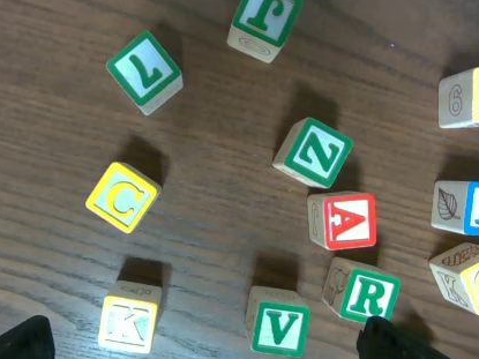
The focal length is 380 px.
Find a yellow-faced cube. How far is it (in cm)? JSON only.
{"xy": [125, 193], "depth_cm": 20.4}
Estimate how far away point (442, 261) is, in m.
0.23
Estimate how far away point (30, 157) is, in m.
0.23
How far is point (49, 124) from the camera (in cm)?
22.9
